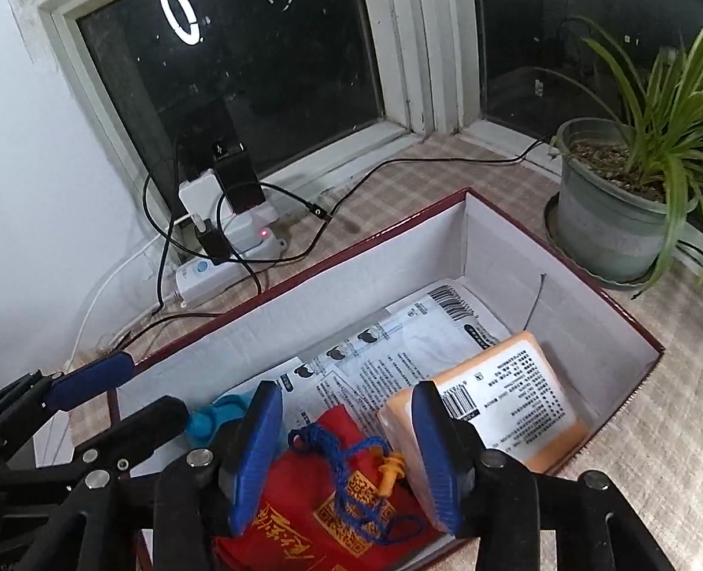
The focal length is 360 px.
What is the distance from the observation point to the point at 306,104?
0.442 m

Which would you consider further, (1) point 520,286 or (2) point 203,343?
(1) point 520,286

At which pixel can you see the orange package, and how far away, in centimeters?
(512, 400), 18.1 centimeters

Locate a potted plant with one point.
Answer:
(628, 186)

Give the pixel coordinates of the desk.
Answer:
(662,475)

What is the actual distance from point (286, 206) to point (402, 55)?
0.276 metres

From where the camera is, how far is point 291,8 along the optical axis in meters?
0.341

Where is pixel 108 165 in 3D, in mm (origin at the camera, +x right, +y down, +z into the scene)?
(-231, -118, 271)

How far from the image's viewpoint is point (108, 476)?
0.207 feet

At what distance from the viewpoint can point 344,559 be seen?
14.7 centimetres

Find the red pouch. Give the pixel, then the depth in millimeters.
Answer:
[339, 527], 152 millimeters

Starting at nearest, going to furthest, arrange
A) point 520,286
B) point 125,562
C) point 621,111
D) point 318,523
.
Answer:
point 125,562 < point 318,523 < point 520,286 < point 621,111

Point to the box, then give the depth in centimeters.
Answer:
(564, 267), 19.9 centimeters

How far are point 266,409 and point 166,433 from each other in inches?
2.37

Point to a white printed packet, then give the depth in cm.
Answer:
[391,348], 26.2 cm

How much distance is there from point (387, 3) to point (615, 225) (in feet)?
1.292

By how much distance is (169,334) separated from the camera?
352mm

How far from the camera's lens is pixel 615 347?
179mm

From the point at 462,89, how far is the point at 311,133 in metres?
0.234

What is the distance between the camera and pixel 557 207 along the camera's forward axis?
1.137 ft

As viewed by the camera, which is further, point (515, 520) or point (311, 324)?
point (311, 324)

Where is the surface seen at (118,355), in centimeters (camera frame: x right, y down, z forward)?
(-13.1, 3.9, 16.8)

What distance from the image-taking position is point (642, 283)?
0.905 feet
